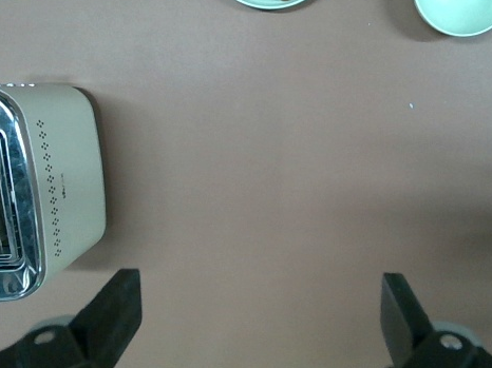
Which way, and how far, should the hand shift sideways to be centered on the toaster?
(A) 28.3 cm to the left
(B) 28.3 cm to the right
(A)
distance camera the toaster
(A) 9.6 cm
(B) 16.1 cm
(C) 45.3 cm
(D) 27.0 cm
(C)
